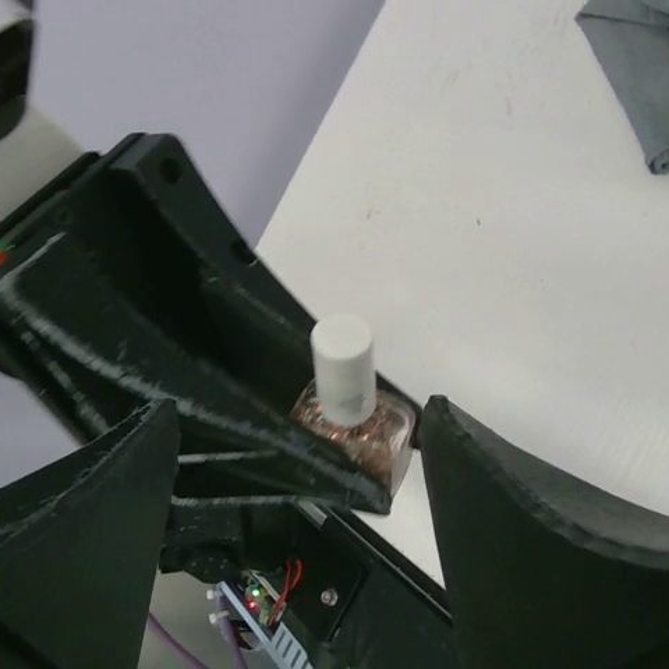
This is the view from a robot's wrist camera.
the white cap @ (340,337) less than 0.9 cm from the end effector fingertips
no

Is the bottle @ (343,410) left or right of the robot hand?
right

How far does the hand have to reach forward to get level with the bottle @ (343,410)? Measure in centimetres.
0.7 cm

